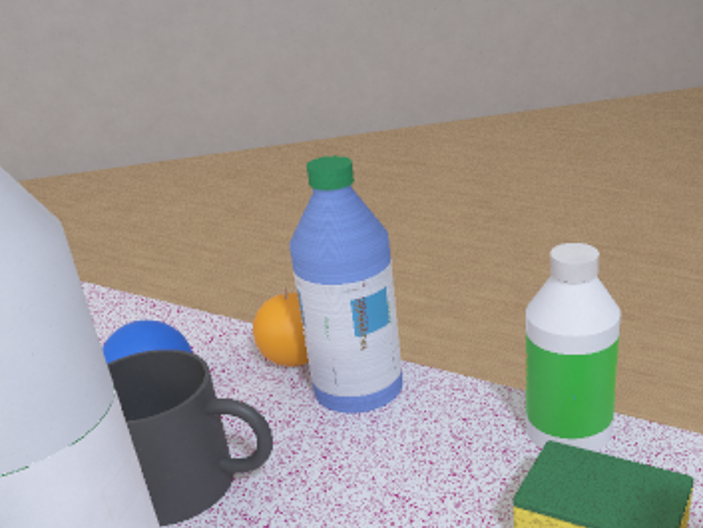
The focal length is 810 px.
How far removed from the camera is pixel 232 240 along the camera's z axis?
2.784 metres

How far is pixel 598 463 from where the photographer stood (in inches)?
18.22

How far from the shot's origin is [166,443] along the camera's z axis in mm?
495

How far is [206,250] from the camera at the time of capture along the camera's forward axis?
273.2cm

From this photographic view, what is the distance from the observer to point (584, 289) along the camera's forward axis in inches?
19.18
